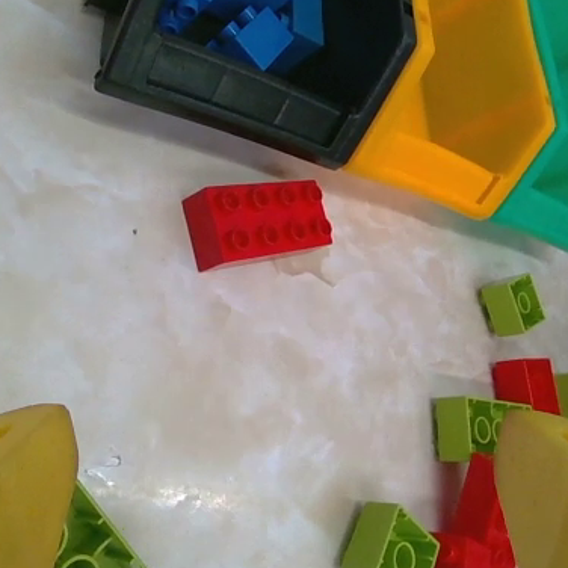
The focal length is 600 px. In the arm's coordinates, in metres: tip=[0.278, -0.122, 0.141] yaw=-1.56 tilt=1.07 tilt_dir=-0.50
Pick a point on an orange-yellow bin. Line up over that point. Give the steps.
Orange-yellow bin: pixel (464, 121)
Spot straight below the gripper: (8, 456)
Gap right in the image ≈ 0.224 m
Gap up in the image ≈ 0.199 m
Image right, in the arm's axes = (cos(yaw), sin(yaw)) = (cos(-1.56), sin(-1.56)) = (0.011, -1.000)
Image up, in the arm's axes = (-sin(yaw), cos(yaw)) = (1.000, 0.011)
Move = gap right × image right + gap up × image up = 0.224 × (0.011, -1.000) + 0.199 × (1.000, 0.011) = (0.201, -0.222) m
Target = tip + move = (0.278, -0.122) + (0.201, -0.222) = (0.479, -0.344) m
Distance to move = √(0.201² + (-0.222)²) = 0.299 m
Lined up to begin with (within 0.02 m)? 0.299 ≥ 0.02, so no
